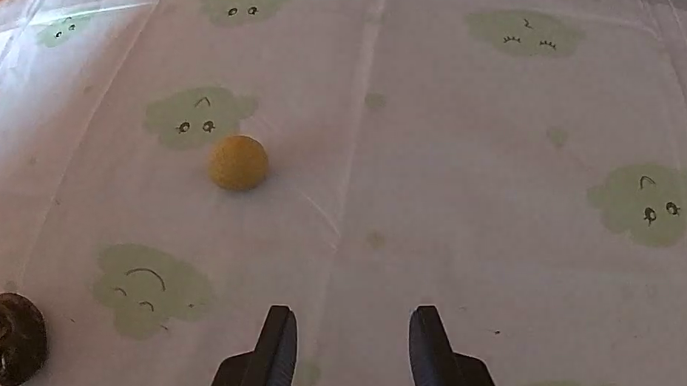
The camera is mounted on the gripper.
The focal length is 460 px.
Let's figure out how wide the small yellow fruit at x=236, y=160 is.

approx. 2.7 cm

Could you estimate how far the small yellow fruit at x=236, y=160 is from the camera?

approx. 19.4 cm

